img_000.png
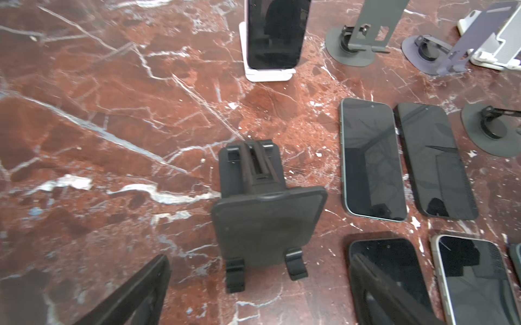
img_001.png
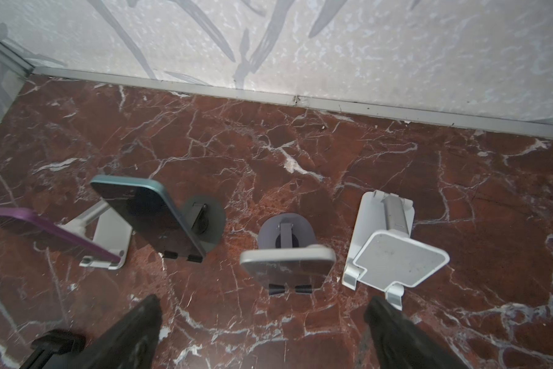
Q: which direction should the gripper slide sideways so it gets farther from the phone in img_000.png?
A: left
